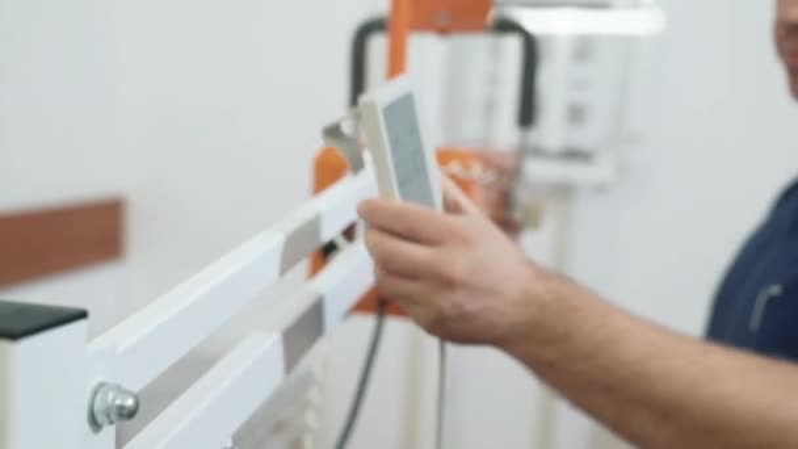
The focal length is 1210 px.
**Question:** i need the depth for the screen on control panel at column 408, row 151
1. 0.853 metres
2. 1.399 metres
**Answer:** 1. 0.853 metres

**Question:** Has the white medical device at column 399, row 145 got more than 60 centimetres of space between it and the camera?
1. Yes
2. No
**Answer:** 1. Yes

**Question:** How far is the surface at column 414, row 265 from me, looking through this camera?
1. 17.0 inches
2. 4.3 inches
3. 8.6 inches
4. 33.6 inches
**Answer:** 4. 33.6 inches

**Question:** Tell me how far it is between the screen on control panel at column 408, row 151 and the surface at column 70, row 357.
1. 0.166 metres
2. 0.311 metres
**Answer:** 2. 0.311 metres

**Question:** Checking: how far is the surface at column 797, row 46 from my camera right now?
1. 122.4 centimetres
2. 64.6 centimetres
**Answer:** 1. 122.4 centimetres

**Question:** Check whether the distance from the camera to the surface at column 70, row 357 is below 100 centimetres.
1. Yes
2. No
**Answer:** 1. Yes

